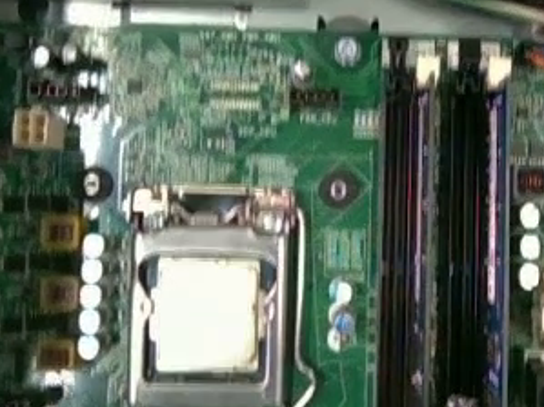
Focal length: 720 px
Distance of pixel (348, 79) from the lens (meters)? -> 0.224 m
How far is pixel (521, 406) from me, looking through this camera (meters)? -> 0.210 m
Give the pixel coordinates of the motherboard. -> (268, 135)
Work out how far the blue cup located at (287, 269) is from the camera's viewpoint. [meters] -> no blue cup visible
